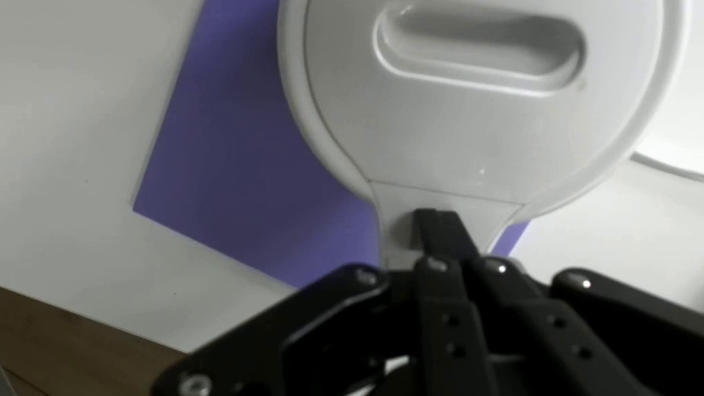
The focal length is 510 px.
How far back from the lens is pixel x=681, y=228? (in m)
0.345 m

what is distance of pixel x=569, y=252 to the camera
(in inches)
14.1 in

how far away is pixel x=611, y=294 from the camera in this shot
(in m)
0.115 m

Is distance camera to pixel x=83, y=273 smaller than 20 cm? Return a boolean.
false

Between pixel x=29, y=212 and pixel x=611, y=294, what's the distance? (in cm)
40.5 cm

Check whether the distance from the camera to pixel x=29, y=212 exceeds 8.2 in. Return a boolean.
true

